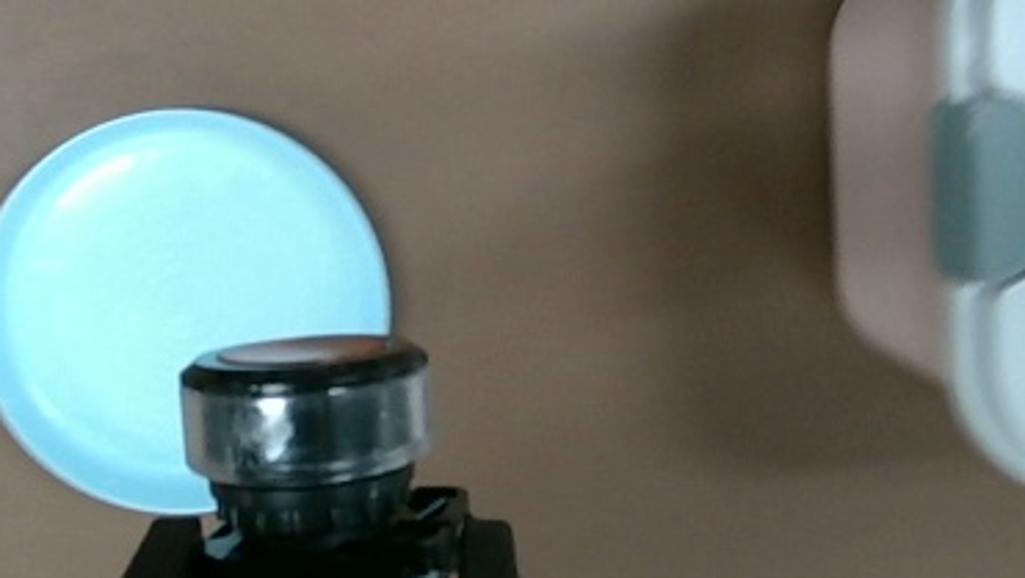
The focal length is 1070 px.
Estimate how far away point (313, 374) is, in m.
0.139
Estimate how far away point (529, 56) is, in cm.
50.5
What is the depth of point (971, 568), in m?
0.556
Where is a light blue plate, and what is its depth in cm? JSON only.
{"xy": [167, 239], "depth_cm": 48.8}
